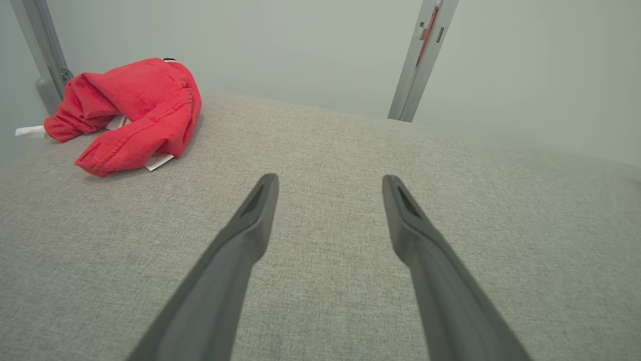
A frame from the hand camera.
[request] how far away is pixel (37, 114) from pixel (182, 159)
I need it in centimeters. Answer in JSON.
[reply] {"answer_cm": 71.5}
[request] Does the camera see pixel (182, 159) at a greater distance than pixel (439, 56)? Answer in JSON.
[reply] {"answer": false}
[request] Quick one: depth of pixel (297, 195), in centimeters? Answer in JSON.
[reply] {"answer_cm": 25.4}
